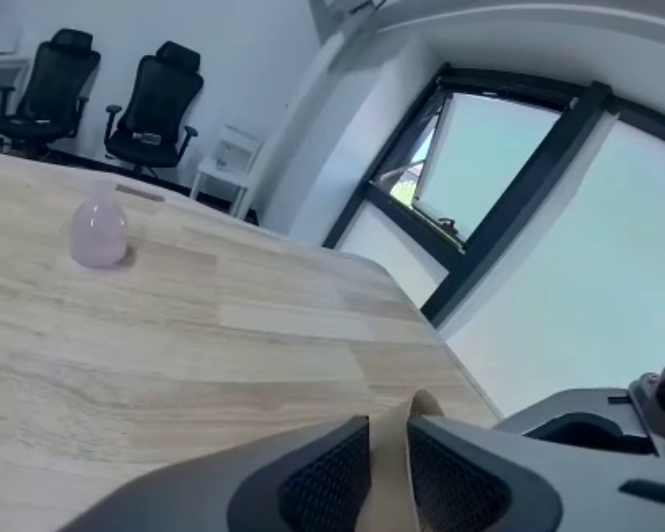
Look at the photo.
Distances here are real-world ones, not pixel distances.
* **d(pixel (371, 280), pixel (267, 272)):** 307mm
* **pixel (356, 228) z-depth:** 1557mm
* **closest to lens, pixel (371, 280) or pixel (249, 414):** Pixel (249, 414)
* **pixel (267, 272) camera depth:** 441mm
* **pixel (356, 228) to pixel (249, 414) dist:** 1417mm
